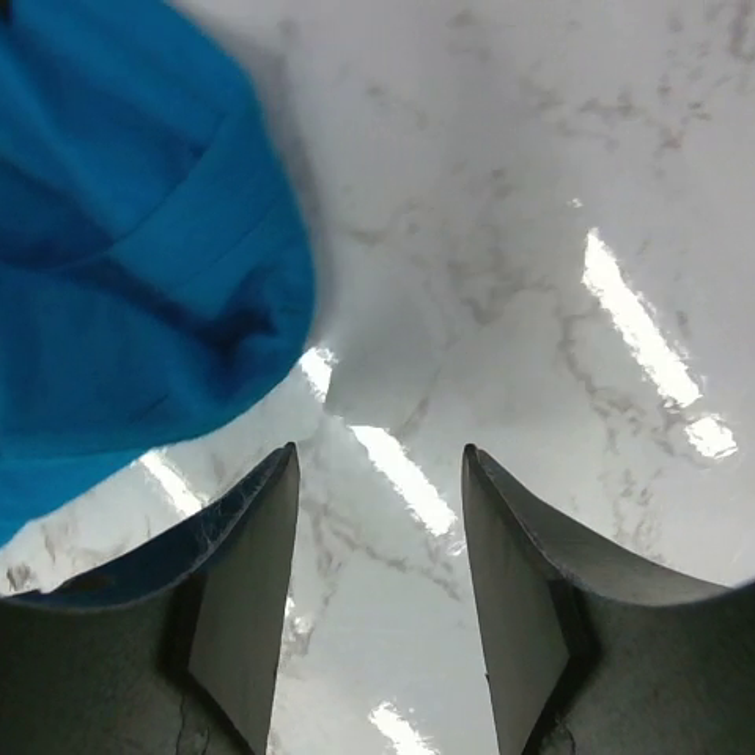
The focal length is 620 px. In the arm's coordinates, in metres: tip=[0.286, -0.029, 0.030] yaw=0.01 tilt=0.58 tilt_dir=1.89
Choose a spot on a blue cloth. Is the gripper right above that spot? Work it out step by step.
Blue cloth: at (101, 268)
Where the gripper would land: (394, 431)
Offset right in the picture ≈ -0.074 m
Offset up in the picture ≈ 0.045 m
Picture right, in the arm's axes = (cos(yaw), sin(yaw)) = (cos(0.01), sin(0.01)) = (1.000, 0.010)
Picture up, in the arm's axes = (-sin(yaw), cos(yaw)) = (-0.010, 1.000)
Move = offset right × picture right + offset up × picture up = -0.074 × (1.000, 0.010) + 0.045 × (-0.010, 1.000) = (-0.074, 0.044) m
Goal = tip + move = (0.286, -0.029) + (-0.074, 0.044) = (0.212, 0.015) m
Length of the move = √((-0.074)² + 0.044²) = 0.086 m
Lined up (within 0.02 m)? 0.086 ≥ 0.02, so no
